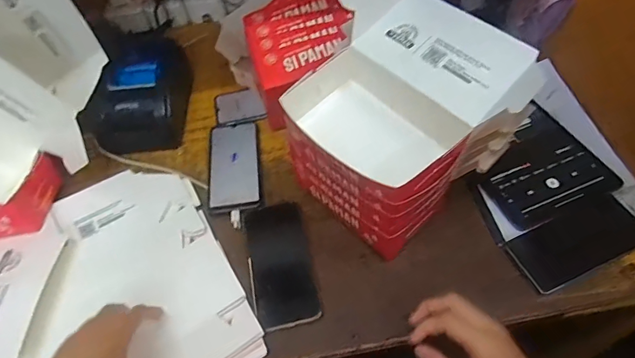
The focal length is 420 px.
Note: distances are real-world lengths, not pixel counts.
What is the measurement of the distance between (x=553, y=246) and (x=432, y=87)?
31.0cm

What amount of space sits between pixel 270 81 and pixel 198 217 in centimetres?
21.7

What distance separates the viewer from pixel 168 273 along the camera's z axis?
0.556 m

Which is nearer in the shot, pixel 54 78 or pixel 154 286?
pixel 154 286

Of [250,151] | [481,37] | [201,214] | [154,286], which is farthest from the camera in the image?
[250,151]

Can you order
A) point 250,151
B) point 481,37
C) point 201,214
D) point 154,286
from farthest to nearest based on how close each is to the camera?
point 250,151, point 201,214, point 154,286, point 481,37

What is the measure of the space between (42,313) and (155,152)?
0.282 m

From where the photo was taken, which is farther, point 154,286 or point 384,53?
point 154,286

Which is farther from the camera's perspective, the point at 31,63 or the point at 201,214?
the point at 31,63

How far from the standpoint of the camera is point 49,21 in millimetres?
620

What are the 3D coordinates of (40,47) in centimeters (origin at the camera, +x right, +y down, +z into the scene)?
(-42.3, -20.0, 64.5)

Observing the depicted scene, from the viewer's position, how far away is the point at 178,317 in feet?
1.676

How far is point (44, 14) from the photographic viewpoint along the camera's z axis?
0.612 meters

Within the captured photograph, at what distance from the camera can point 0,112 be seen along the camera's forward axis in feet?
1.861

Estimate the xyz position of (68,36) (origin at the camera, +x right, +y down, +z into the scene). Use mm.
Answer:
(-371, -212, 630)

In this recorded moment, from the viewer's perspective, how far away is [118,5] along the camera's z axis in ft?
2.820

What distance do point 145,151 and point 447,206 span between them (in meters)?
0.481

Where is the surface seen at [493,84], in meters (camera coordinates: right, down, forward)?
(0.187, -0.101, 0.449)

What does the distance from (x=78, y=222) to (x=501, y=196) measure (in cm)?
59.0

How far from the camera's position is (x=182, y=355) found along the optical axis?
477 mm

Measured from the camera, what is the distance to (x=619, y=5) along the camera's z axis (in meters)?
0.546

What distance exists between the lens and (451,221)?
0.550 m

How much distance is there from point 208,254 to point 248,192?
10.6 centimetres
